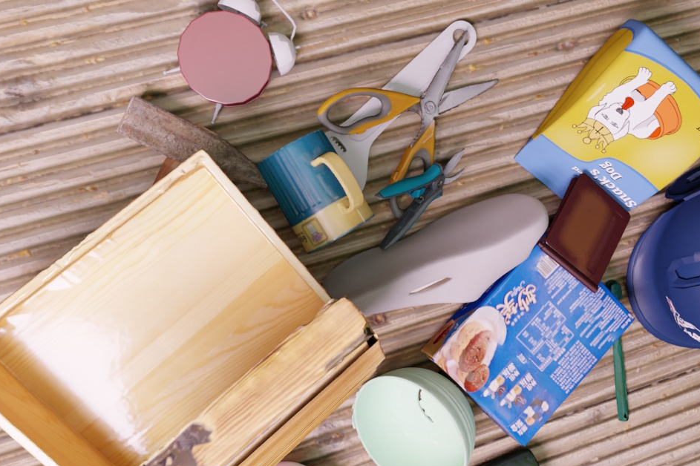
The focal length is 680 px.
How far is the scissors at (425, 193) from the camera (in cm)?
76.1
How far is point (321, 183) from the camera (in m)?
0.658
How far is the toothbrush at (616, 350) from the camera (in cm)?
88.1
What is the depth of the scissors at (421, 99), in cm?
76.7
